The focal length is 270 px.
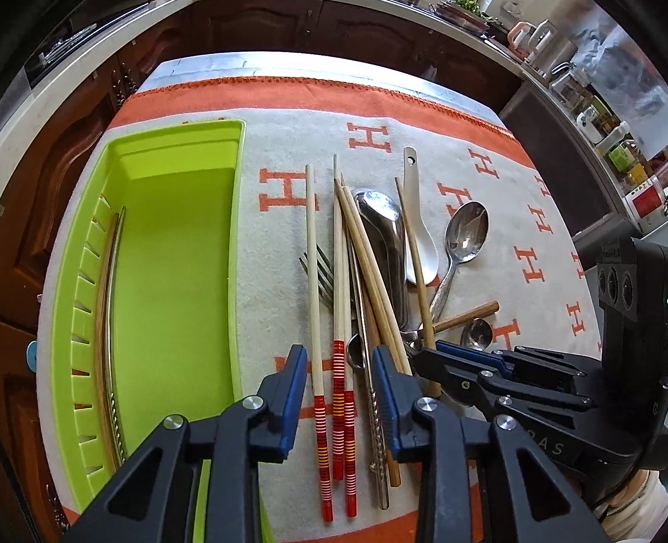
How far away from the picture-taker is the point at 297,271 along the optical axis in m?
0.178

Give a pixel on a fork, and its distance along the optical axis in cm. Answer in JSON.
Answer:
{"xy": [326, 284], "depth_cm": 17.8}

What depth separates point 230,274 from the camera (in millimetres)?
119

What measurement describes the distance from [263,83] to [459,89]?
811mm

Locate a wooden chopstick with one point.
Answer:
(101,296)

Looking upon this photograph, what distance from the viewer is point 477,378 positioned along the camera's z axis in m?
0.116

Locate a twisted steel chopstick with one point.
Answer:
(377, 419)

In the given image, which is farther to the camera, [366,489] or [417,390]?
[366,489]

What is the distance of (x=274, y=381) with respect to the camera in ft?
0.294

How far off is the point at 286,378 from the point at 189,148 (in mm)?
183

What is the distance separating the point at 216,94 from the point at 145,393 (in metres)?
0.306

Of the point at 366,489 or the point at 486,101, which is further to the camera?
the point at 486,101

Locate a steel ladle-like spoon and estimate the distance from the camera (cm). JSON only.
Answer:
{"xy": [382, 226], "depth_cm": 18.3}

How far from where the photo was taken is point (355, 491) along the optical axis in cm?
12.3

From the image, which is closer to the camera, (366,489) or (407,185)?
(366,489)

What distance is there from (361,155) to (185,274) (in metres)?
0.188

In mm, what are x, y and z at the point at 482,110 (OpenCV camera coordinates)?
(302, -336, 414)

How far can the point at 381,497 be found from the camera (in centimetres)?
12.4

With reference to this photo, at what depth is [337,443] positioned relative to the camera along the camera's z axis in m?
0.134

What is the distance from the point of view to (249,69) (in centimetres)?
28.1

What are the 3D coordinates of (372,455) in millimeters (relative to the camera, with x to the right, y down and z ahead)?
(25, 116, 139)
